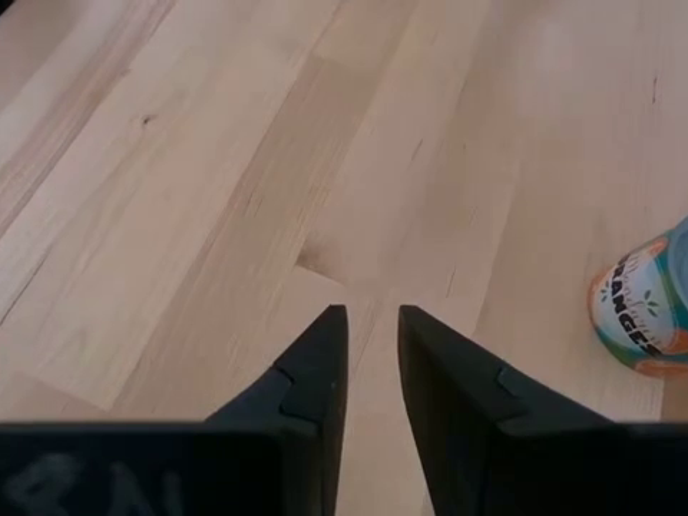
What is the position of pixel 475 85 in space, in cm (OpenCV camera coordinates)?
(8.0, -10.6, 28.7)

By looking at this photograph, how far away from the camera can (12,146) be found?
0.801 feet

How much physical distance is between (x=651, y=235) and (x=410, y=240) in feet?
0.44

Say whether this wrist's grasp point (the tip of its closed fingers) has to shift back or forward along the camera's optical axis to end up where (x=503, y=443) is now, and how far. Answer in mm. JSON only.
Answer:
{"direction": "back", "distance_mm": 51}

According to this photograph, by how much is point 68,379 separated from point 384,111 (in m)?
0.22

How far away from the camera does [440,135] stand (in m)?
0.27

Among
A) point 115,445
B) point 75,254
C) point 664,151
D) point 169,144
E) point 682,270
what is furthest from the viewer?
point 664,151

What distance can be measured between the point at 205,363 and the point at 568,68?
11.04 inches

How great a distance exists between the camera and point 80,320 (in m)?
0.21

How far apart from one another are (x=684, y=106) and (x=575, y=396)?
204 millimetres

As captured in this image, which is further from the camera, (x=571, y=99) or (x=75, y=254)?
(x=571, y=99)

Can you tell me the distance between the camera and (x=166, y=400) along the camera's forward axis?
0.20 m

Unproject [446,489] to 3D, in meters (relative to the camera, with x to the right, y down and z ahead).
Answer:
(0.017, 0.039, 0.078)

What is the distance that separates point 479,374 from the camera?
73mm

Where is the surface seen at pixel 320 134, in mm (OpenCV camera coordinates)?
(-14, -70, 264)

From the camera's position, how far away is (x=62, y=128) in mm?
251

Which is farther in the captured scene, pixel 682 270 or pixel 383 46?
pixel 383 46

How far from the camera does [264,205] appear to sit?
24.4cm

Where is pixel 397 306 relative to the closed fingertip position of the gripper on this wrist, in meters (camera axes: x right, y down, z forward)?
(0.019, 0.005, 0.121)

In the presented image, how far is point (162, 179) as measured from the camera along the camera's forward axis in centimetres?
24.5

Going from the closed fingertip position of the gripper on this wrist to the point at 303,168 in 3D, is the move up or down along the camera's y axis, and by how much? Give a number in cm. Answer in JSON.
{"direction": "up", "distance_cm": 6.8}

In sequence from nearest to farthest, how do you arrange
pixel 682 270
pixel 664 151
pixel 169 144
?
pixel 682 270, pixel 169 144, pixel 664 151

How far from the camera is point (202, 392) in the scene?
0.21 meters

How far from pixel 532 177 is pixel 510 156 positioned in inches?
0.66

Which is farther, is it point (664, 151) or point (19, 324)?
point (664, 151)

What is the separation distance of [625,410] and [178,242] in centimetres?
23.1

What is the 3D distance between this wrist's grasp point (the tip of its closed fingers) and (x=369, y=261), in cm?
13.0
